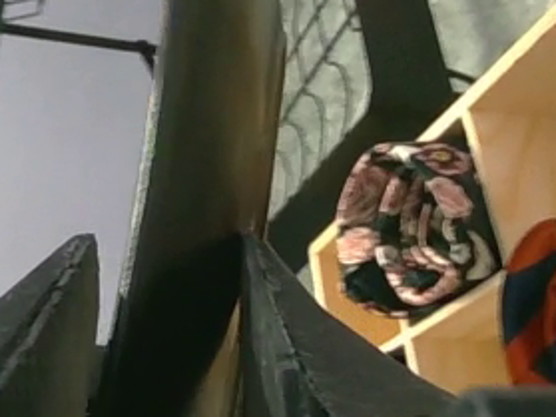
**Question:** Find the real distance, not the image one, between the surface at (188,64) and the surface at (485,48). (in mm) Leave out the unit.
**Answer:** 308

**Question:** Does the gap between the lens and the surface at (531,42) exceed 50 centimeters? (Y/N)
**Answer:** N.

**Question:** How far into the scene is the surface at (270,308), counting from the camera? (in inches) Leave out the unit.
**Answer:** 4.1

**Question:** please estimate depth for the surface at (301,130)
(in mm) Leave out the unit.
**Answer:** 562

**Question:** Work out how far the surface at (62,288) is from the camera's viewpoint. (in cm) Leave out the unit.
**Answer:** 10.8

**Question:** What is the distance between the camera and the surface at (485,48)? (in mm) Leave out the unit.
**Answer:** 414

